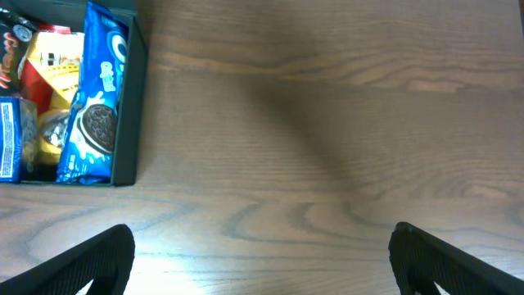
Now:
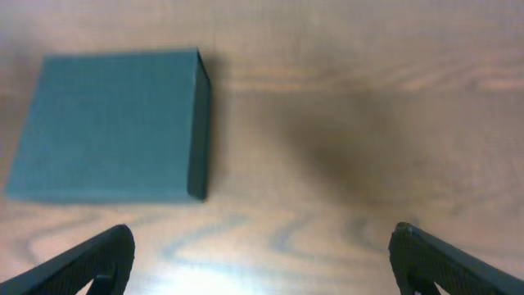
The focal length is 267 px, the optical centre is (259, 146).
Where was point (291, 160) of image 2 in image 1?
[244, 148]
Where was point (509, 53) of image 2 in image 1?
[434, 57]
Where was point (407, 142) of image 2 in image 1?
[349, 134]
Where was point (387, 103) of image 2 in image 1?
[336, 95]
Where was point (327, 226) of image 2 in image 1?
[275, 212]
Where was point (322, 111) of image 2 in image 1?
[276, 99]
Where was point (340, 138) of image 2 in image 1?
[291, 128]
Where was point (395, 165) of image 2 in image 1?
[337, 155]
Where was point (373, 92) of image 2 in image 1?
[325, 83]
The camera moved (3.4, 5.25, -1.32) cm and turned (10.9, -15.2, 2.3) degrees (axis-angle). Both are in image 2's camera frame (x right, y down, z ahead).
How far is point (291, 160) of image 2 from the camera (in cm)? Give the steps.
Match in image 1: (244, 148)
Lens distortion: small
Corrected for the turn = (244, 148) rotated by (-10.9, 15.2, -2.3) degrees = (317, 200)
Shift in y = 200 - 160 = 40 px
Pixels from centre = 200 - 146 = 54 px
Depth = (focal length * move down - pixels from centre * move ahead) / shift = (267 * 5.25 - 54 * (-1.32)) / 40 = (1401.75 - (-71.28)) / 40 = 1473.03 / 40 = 36.8 cm
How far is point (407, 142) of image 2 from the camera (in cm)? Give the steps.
Match in image 1: (349, 134)
Lens distortion: small
Corrected for the turn = (349, 134) rotated by (-10.9, 15.2, -2.3) degrees = (440, 182)
Shift in y = 182 - 142 = 40 px
Pixels from centre = 182 - 146 = 36 px
Depth = (focal length * move down - pixels from centre * move ahead) / shift = (267 * 5.25 - 36 * (-1.32)) / 40 = (1401.75 - (-47.52)) / 40 = 1449.27 / 40 = 36.2 cm
